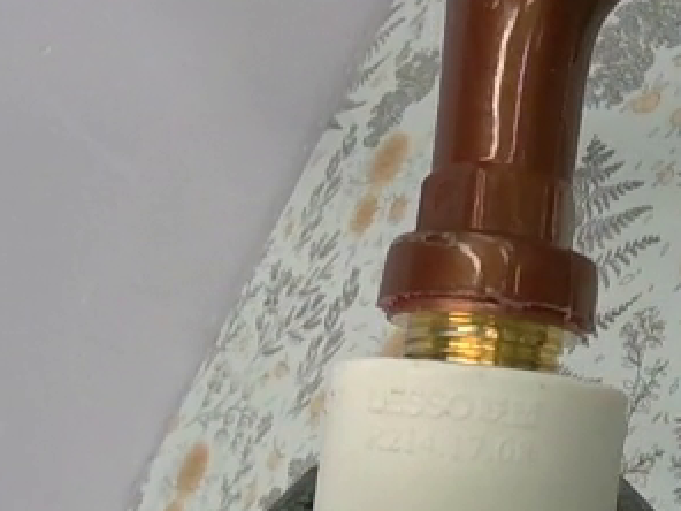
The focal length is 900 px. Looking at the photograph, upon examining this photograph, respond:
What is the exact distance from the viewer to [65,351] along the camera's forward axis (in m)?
0.682

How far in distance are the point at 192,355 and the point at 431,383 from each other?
2.110 ft

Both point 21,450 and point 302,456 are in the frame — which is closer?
point 302,456

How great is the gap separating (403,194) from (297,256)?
114 millimetres

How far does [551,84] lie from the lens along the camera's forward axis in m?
0.112

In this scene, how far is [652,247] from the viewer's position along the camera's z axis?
0.404 meters

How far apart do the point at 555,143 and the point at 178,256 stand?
616 millimetres

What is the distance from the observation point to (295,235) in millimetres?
694

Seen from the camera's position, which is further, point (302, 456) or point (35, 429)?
point (35, 429)

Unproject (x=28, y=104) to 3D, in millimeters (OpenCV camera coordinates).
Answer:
(-203, -97, 651)

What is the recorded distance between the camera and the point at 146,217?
2.281ft

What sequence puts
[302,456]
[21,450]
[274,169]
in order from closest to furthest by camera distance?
[302,456], [21,450], [274,169]

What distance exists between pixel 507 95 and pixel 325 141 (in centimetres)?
62.0

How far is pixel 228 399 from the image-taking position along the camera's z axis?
66.3 cm

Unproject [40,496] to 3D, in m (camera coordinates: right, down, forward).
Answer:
(-0.220, 0.179, 0.688)

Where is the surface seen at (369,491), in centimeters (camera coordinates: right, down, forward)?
(0.3, 2.6, 9.9)

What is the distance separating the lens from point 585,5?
11.4cm

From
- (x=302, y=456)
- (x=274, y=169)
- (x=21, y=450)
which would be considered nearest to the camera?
(x=302, y=456)

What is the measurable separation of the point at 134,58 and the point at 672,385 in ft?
1.519

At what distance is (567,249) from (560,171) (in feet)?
0.034

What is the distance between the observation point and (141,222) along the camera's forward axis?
0.695 metres

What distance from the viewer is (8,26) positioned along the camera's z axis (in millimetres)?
640
